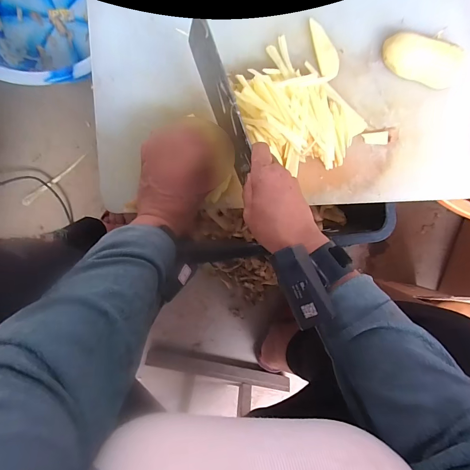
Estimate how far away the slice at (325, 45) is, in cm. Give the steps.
Opposite edges: (313, 19), (329, 80)
Actual size: about 8.9 cm
Apparent size = sqrt((329 - 313)^2 + (80 - 19)^2) = 63 px
Focal length: about 300 px
Depth = focal length * actual size / apparent size = 300 * 8.9 / 63 = 42.4 cm
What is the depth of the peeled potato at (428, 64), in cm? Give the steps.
Opposite edges: (382, 45), (460, 72)
Actual size: about 11.6 cm
Apparent size = sqrt((460 - 382)^2 + (72 - 45)^2) = 83 px
Depth = focal length * actual size / apparent size = 300 * 11.6 / 83 = 41.9 cm
